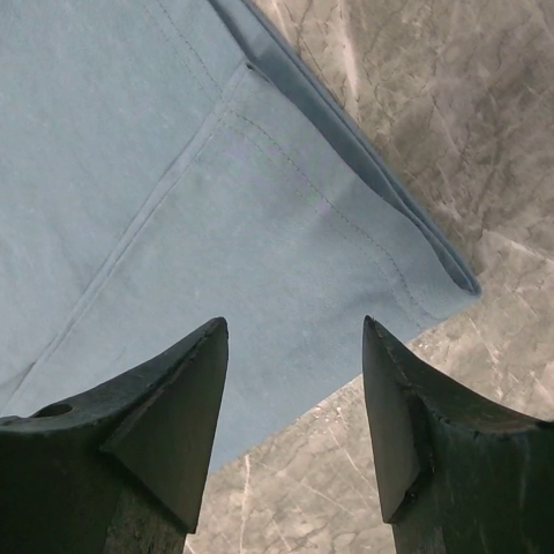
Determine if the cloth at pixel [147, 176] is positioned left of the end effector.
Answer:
yes
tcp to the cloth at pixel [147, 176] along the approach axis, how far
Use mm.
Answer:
Still 80 millimetres.
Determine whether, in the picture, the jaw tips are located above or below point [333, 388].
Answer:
The jaw tips appear above point [333, 388] in the picture.
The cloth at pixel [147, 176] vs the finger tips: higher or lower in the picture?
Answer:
In the picture, the cloth at pixel [147, 176] appears higher than the finger tips.
